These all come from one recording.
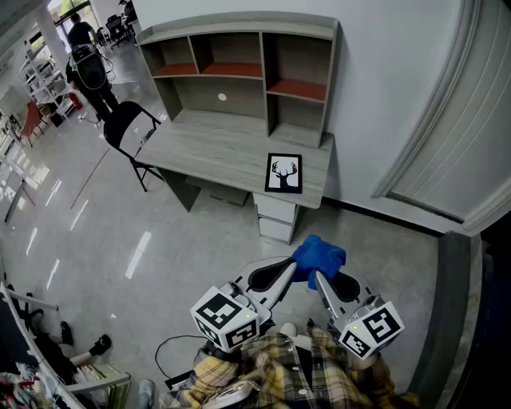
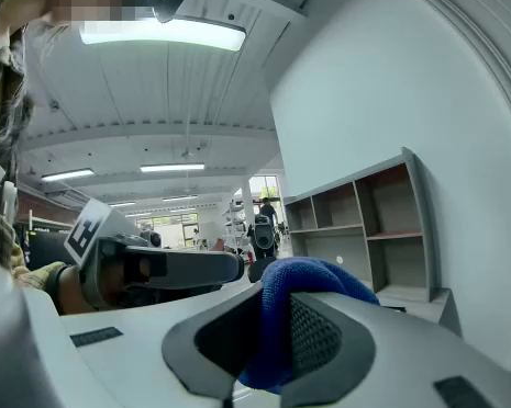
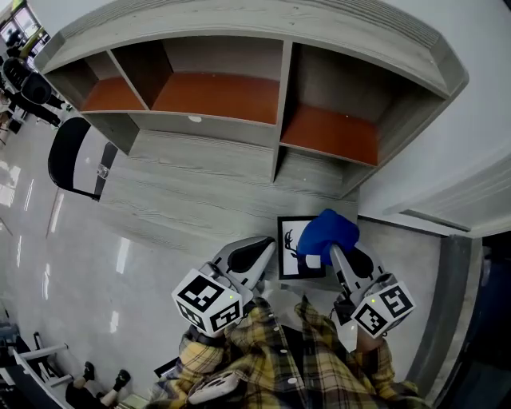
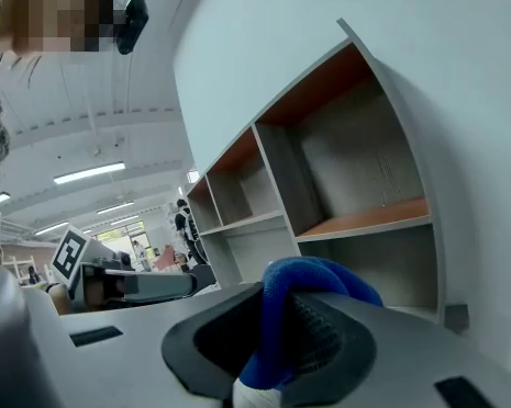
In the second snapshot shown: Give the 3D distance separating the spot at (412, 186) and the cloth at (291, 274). roughly 2.1 feet
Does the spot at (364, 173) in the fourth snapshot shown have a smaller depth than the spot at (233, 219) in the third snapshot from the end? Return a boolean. true
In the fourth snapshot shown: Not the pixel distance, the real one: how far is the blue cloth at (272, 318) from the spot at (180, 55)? roughly 4.9 feet
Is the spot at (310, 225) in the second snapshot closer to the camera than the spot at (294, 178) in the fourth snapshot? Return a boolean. false
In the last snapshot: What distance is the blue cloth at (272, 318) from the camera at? roughly 0.3 feet
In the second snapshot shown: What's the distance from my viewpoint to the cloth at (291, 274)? roughly 0.3 feet
